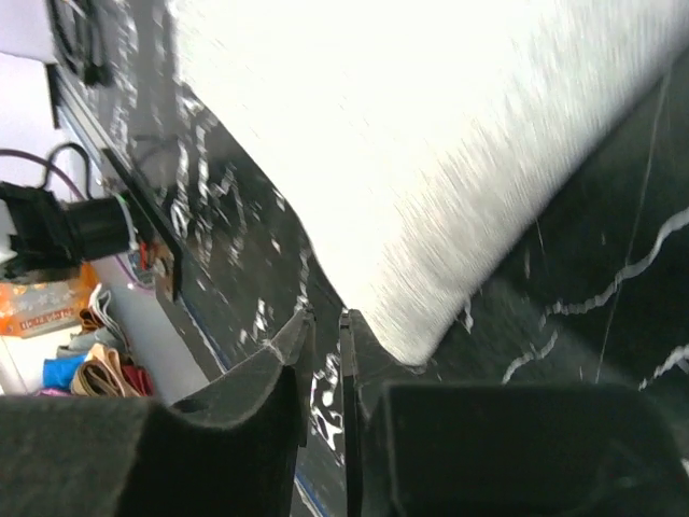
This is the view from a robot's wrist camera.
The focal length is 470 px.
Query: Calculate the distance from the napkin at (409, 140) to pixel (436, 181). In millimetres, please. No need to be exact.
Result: 20mm.
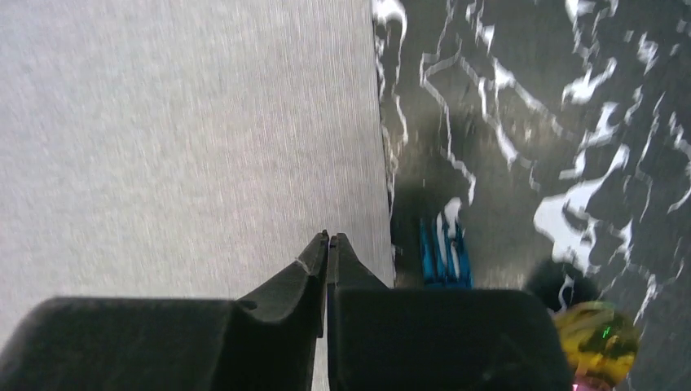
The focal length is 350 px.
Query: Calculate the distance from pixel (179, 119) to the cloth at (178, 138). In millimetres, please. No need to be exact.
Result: 12mm.
